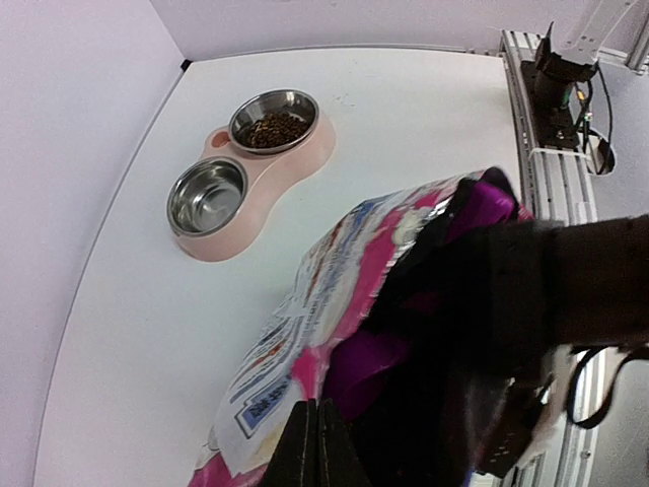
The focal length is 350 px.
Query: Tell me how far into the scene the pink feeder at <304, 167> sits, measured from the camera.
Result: 19.5 inches
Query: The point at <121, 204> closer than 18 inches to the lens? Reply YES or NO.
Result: NO
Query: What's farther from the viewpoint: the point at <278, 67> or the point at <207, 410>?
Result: the point at <278, 67>
